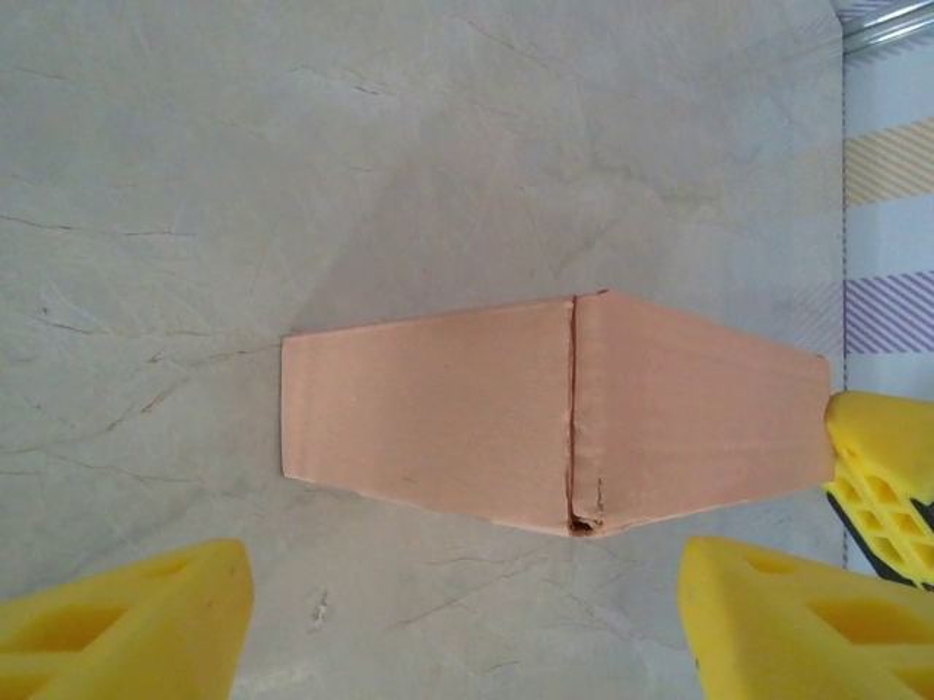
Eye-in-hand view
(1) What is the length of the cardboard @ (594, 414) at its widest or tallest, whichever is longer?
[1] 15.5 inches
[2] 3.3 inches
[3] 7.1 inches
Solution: [3] 7.1 inches
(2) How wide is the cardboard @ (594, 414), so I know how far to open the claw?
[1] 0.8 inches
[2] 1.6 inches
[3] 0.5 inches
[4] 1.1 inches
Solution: [2] 1.6 inches
